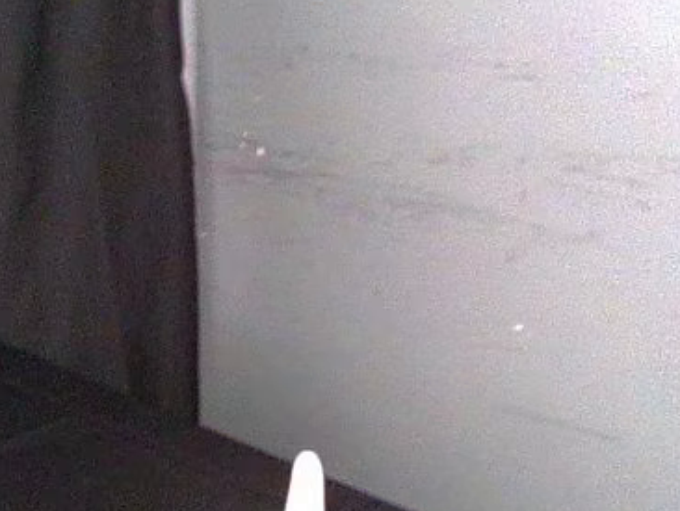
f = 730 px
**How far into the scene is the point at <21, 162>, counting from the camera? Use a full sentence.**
The depth of the point at <21, 162> is 81.2 cm.

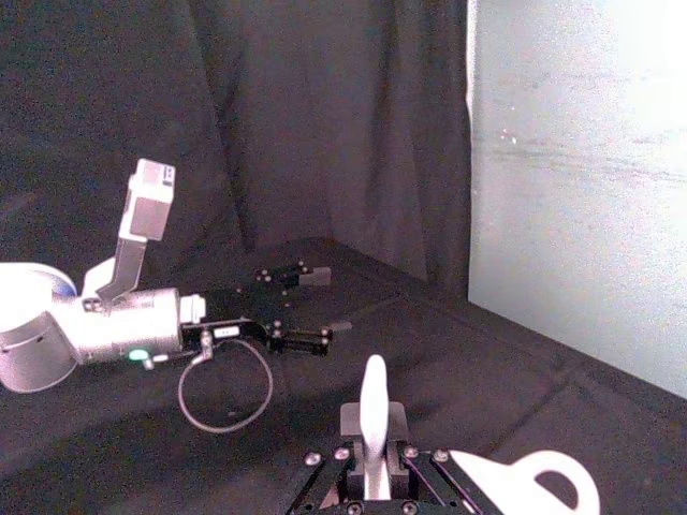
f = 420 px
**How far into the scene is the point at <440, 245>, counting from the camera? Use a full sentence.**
The depth of the point at <440, 245> is 95.0 cm.

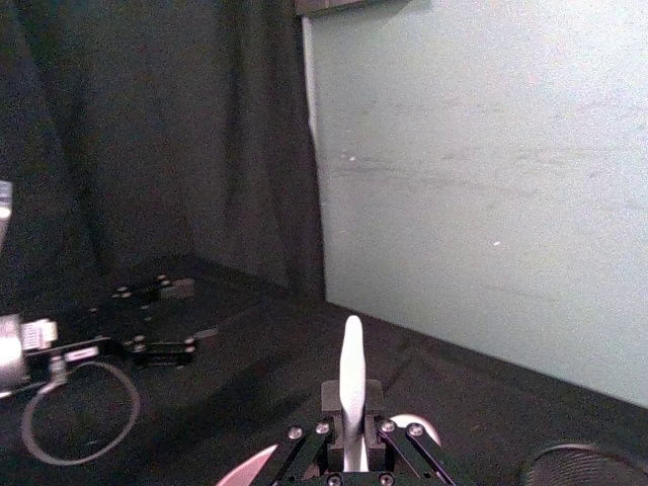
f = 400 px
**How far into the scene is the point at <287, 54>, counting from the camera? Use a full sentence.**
The depth of the point at <287, 54> is 84.0 cm.

